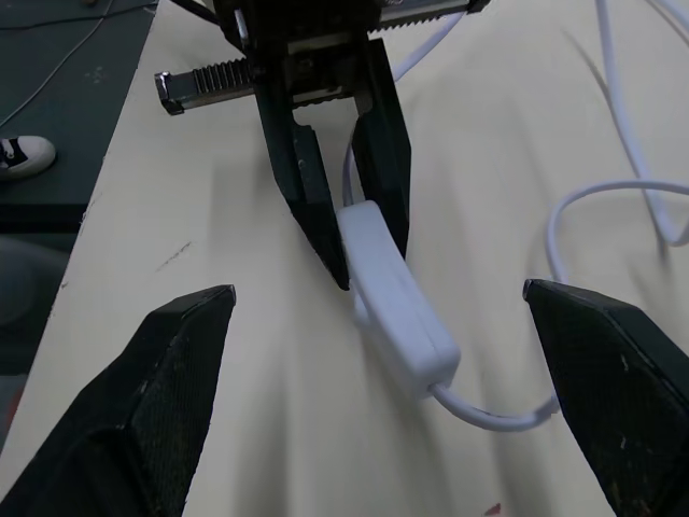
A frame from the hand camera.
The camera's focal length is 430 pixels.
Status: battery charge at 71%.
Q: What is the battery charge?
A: The battery charge is 71%.
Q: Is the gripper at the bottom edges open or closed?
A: The gripper is open.
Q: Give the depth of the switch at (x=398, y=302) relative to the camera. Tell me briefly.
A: Maybe 10.5 centimeters.
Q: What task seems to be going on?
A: Handling a white corded device
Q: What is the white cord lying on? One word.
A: Table
